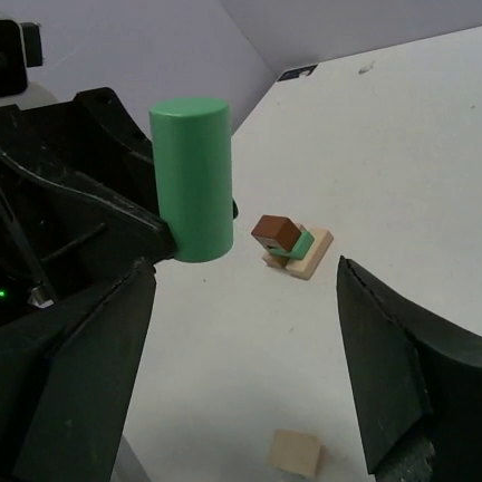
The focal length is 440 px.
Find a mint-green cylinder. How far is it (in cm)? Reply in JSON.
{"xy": [190, 125], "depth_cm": 14.9}
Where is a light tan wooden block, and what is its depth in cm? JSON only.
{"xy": [293, 453], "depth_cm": 34.4}
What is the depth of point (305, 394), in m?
0.395
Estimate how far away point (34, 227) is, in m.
0.204
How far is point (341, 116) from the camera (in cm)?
67.7
